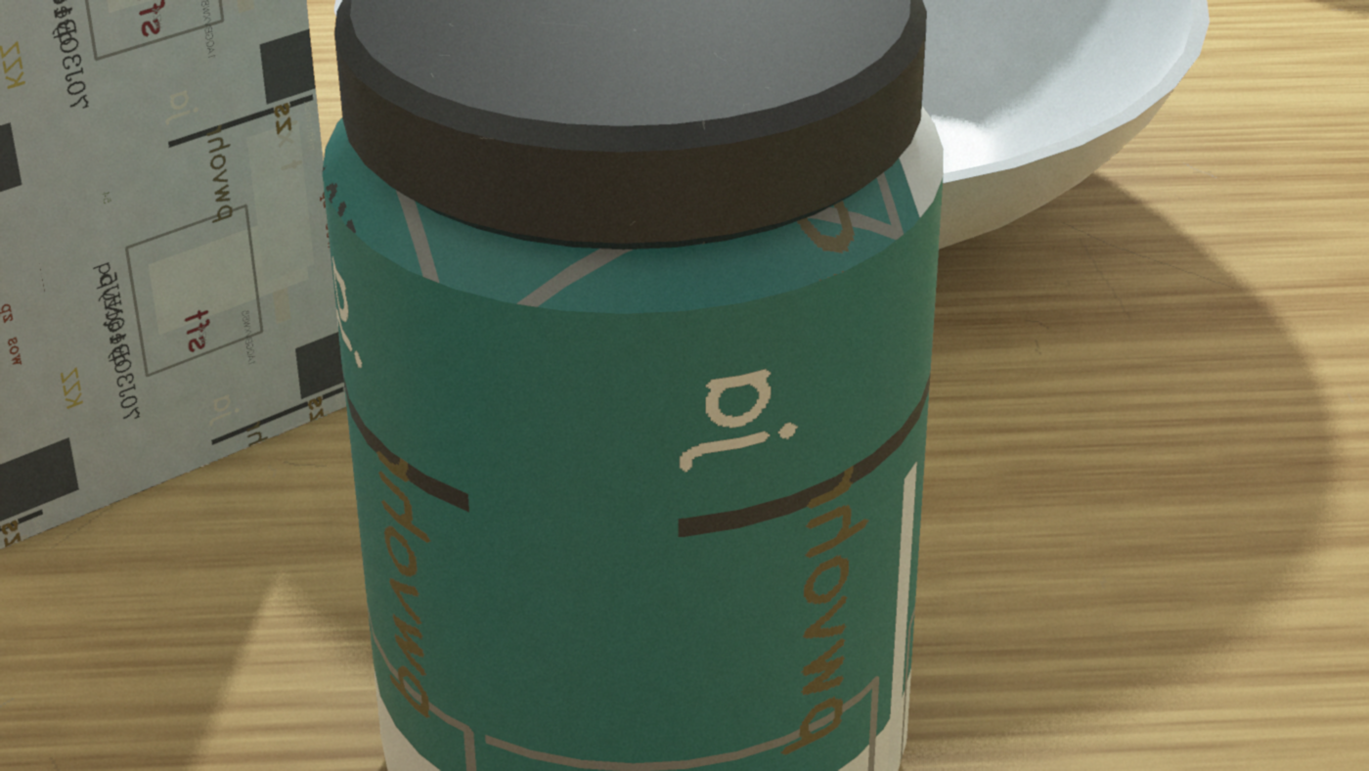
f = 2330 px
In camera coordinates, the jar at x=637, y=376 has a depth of two hundred fifty-five millimetres.
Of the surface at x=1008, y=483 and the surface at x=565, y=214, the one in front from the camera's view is the surface at x=565, y=214.
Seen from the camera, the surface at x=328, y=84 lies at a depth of five hundred eight millimetres.
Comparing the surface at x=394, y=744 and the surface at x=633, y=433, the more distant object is the surface at x=394, y=744.
